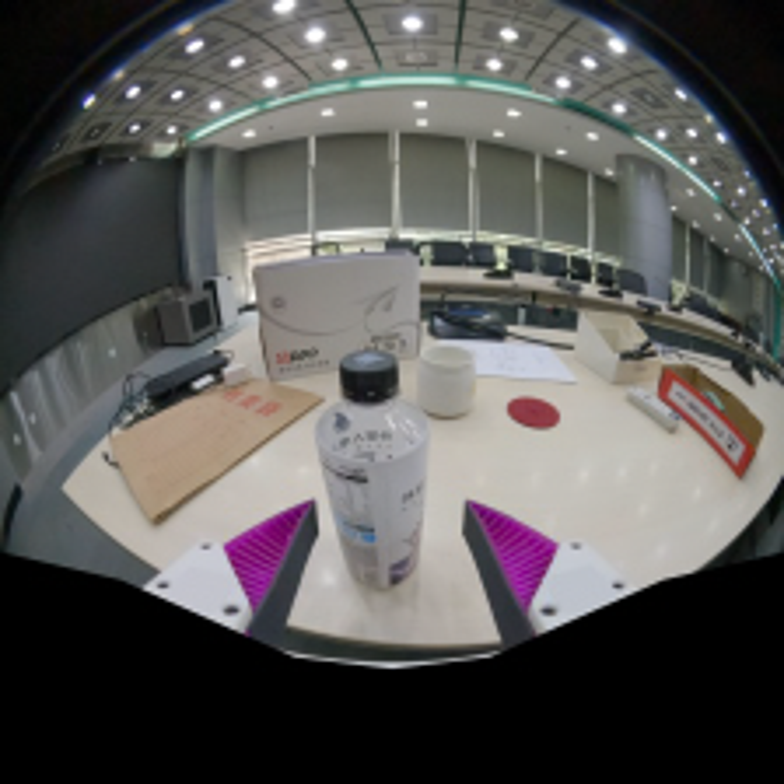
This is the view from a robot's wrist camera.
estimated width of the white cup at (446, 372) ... 8cm
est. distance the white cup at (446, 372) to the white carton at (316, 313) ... 27cm
